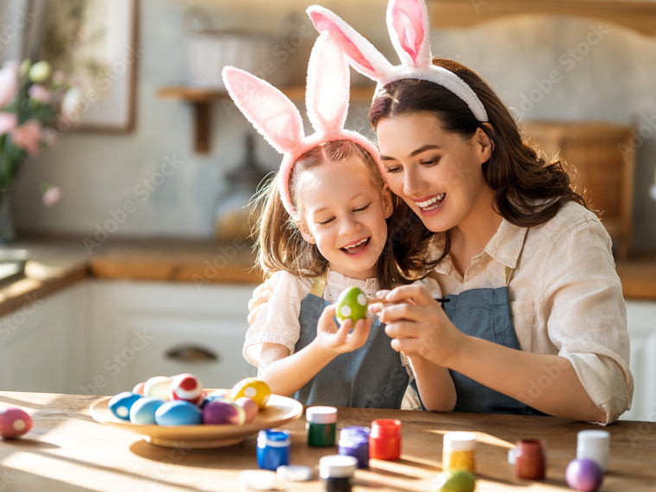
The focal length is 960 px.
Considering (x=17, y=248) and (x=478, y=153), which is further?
(x=17, y=248)

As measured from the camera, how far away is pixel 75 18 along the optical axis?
3.43 meters

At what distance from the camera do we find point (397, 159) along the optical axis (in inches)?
63.6

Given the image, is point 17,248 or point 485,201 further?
point 17,248

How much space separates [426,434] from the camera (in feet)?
4.53

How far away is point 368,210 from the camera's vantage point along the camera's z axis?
163cm

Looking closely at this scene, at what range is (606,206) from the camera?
3.12 metres

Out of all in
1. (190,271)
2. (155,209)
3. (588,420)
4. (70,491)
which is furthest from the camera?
(155,209)

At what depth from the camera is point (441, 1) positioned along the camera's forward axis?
3049 millimetres

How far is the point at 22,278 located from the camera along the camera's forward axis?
2.66 meters

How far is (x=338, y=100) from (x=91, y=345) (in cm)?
166

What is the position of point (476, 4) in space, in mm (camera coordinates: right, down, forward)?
(466, -758, 3011)

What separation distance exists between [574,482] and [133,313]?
2.06m

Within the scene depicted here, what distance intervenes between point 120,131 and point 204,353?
0.97 metres

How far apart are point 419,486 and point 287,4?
2496 mm

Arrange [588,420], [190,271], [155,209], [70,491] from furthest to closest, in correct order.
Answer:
[155,209] → [190,271] → [588,420] → [70,491]

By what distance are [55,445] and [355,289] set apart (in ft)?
1.53

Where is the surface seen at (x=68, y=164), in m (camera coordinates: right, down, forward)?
(-0.96, -0.30, 3.54)

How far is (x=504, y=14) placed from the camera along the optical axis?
303 cm

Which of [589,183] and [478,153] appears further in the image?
[589,183]

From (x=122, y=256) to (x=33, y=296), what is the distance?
507mm

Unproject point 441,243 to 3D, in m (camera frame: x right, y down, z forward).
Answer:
(0.21, 0.00, 1.79)

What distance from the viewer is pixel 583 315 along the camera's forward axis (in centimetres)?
153
